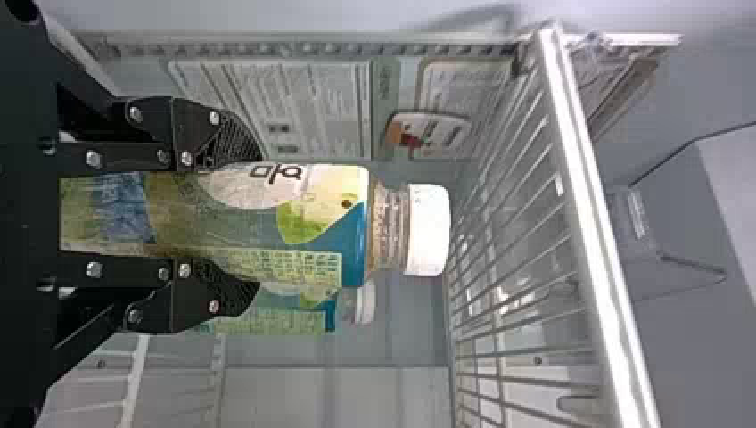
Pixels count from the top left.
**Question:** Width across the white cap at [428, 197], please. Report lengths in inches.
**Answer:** A grasp on the white cap at [428, 197] requires a jaw opening of about 0.6 inches.

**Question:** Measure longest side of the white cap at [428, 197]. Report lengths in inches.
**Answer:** Taking its longest dimension, the white cap at [428, 197] measures about 1.5 inches.

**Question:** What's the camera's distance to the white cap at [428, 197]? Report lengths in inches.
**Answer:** The white cap at [428, 197] has a depth from the camera of 6.4 inches.

